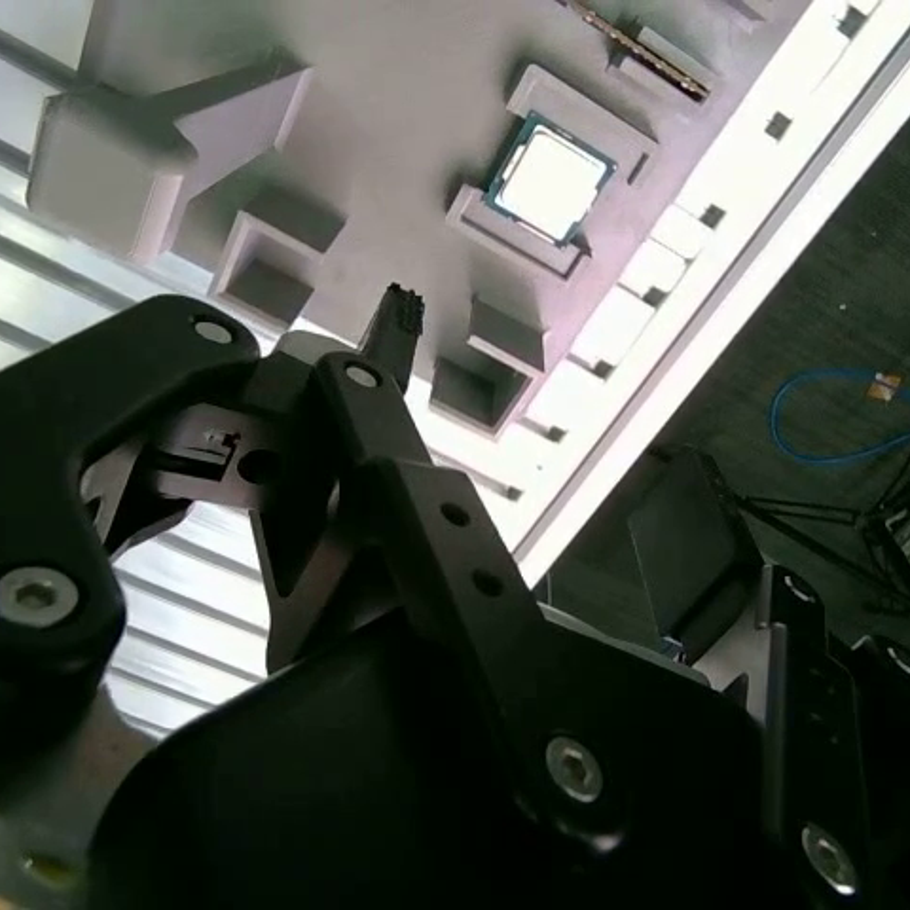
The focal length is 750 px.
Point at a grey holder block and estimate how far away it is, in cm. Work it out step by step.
Location: (539, 93)
Endpoints: (518, 84), (647, 168)
Size in pixels = √((647 - 518)² + (168 - 84)²) = 154 px
Actual size ≈ 5.6 cm
Distance = focal length × actual size / size in pixels = 750 × 5.6 / 154 = 27.3 cm
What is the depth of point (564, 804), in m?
0.06
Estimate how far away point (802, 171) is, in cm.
29.8
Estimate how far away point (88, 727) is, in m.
0.06
